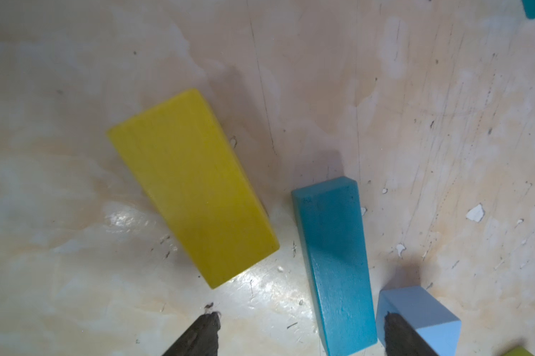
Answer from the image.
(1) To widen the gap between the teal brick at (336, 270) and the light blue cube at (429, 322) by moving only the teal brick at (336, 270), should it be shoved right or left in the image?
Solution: Left.
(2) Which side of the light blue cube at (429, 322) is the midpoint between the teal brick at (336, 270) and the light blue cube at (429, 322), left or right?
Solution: Left.
